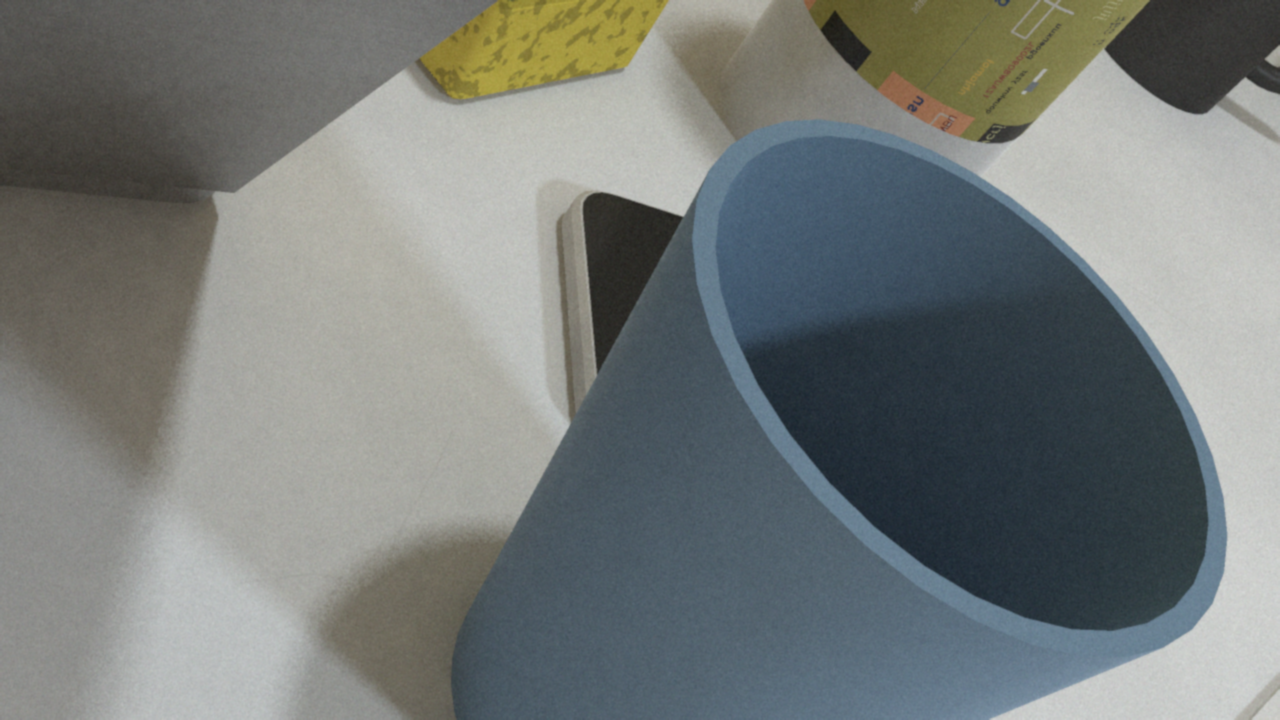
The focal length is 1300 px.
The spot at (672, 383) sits 144 millimetres from the camera.
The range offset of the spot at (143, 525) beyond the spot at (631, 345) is 46 millimetres.
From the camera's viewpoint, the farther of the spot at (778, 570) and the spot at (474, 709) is the spot at (474, 709).
